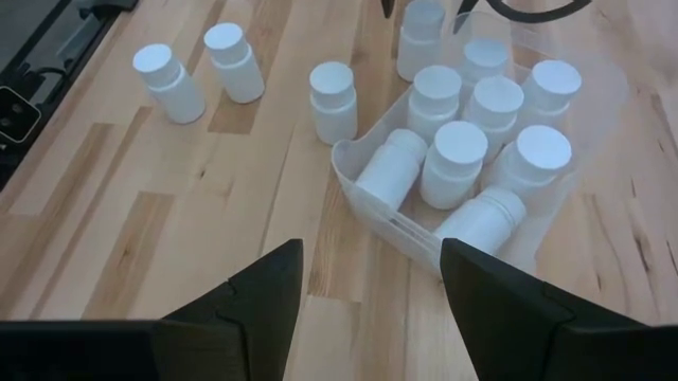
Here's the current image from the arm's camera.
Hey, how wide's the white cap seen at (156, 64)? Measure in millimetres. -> Roughly 32 millimetres.
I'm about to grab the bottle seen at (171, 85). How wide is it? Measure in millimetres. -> The bottle seen at (171, 85): about 39 millimetres.
